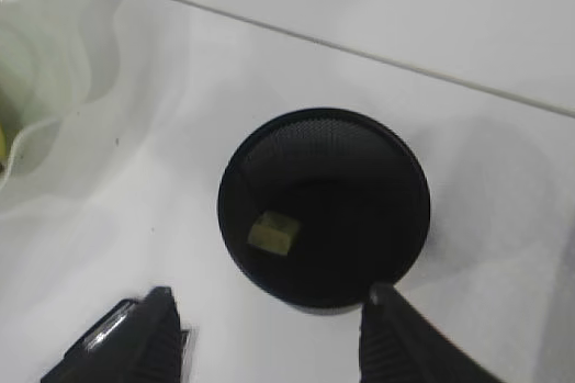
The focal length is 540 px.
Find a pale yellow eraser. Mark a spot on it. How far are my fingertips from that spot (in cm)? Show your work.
Where the fingertips would meet: pixel (267, 300), depth ≈ 12.1 cm
Pale yellow eraser: pixel (274, 234), depth ≈ 27.9 cm
Forward = object depth − fingertip depth = 27.9 − 12.1 = 15.8 cm
Right of the fingertips ≈ 0.3 cm
Down from the fingertips ≈ -0.1 cm
Distance = √(forward² + right² + down²) = √(15.8² + 0.3² + (-0.1)²) = 15.8 cm
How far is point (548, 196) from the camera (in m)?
0.301
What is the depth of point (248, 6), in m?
0.359
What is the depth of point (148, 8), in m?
0.366
